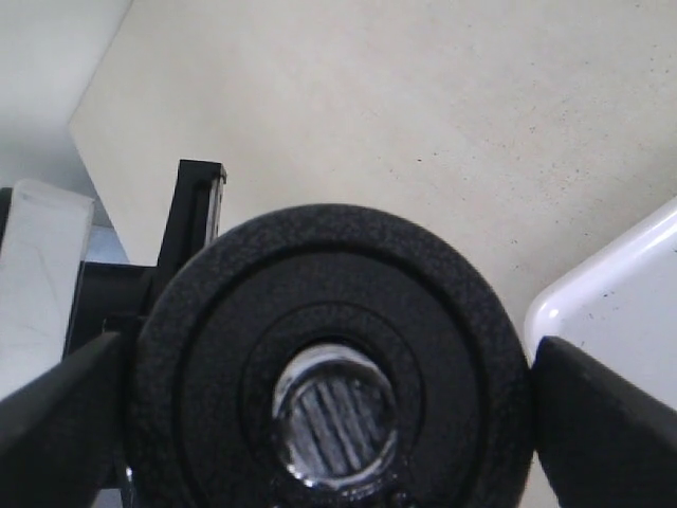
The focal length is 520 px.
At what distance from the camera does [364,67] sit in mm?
455

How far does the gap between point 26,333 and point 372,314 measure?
0.474ft

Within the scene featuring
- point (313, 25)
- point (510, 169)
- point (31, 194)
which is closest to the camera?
point (31, 194)

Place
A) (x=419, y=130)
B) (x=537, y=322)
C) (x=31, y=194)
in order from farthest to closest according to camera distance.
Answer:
(x=419, y=130) > (x=537, y=322) > (x=31, y=194)

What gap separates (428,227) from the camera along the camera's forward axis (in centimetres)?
38.5

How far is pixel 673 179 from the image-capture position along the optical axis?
292 mm

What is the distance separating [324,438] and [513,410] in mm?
40

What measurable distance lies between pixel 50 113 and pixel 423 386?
0.889 metres

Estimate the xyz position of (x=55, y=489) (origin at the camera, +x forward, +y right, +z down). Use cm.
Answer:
(8.8, -4.7, 4.3)

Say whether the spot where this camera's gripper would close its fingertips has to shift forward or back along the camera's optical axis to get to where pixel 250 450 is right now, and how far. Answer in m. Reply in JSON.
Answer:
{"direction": "back", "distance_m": 0.022}

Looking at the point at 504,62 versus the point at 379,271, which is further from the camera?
the point at 504,62

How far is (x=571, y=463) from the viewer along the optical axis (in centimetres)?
9.9

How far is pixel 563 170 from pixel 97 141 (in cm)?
65.0

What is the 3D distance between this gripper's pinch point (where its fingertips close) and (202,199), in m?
0.166

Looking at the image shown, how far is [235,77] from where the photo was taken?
0.572 metres

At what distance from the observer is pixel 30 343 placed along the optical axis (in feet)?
0.614

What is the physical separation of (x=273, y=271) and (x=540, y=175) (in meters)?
0.280

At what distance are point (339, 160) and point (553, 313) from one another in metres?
0.220

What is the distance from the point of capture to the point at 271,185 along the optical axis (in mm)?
502

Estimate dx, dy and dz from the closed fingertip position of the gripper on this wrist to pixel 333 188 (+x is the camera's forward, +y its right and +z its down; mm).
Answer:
(331, -2, -70)

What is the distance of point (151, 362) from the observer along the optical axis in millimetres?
100

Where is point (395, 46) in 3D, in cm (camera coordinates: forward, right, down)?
(43.8, 4.8, -15.6)

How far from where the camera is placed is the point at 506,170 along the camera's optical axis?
0.355m

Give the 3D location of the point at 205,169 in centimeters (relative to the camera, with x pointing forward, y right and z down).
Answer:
(26.9, -6.8, -3.2)

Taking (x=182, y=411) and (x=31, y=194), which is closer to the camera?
(x=182, y=411)

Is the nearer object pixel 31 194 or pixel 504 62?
pixel 31 194

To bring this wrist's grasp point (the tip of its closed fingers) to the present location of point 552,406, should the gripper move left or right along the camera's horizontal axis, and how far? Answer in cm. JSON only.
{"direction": "right", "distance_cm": 4.4}
